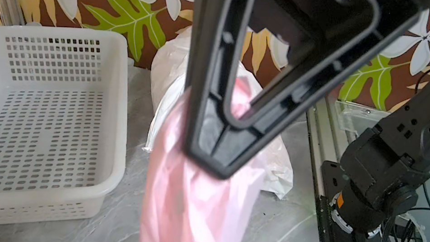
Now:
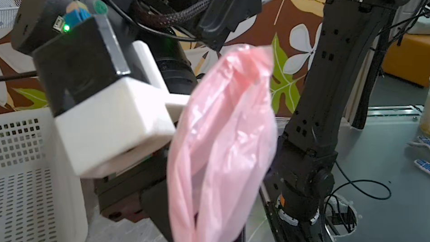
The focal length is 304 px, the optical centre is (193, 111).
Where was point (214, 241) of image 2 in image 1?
moved
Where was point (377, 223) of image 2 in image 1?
out of view
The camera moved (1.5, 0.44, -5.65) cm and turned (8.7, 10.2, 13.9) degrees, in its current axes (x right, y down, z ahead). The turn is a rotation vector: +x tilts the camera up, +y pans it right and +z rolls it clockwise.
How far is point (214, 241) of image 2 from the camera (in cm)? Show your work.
In image 1: it moved, so can't triangulate
Depth by eye ≈ 7.9 cm
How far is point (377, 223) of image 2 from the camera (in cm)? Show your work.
In image 1: out of view, so can't triangulate
Depth by eye ≈ 52.6 cm
